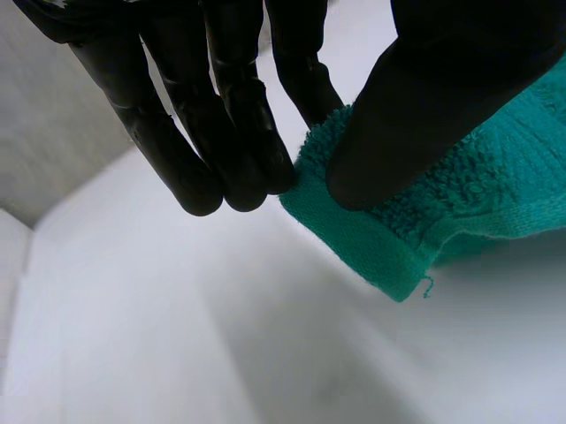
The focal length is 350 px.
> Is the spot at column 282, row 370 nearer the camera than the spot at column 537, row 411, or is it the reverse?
the spot at column 537, row 411
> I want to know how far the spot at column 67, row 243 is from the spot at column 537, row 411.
about 0.541 meters
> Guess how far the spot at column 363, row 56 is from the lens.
about 0.483 meters
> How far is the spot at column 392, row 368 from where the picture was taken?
about 0.191 meters
